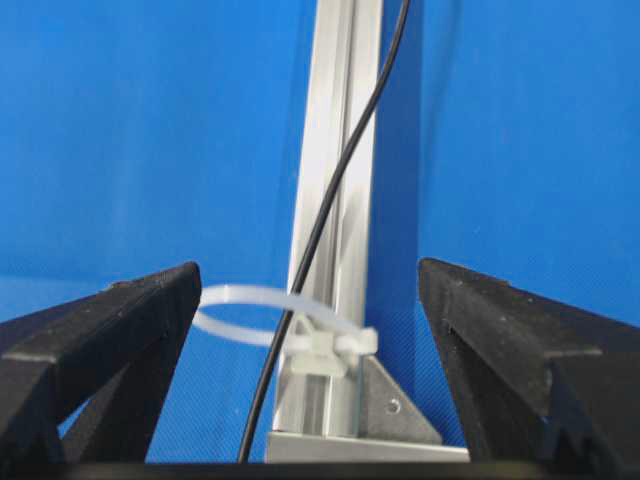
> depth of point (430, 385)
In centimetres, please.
25.6
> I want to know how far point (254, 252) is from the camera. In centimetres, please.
27.8
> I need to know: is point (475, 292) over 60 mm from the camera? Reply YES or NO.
YES.
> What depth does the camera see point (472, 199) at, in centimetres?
29.0
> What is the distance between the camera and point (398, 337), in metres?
0.264
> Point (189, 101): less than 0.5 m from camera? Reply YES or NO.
YES.
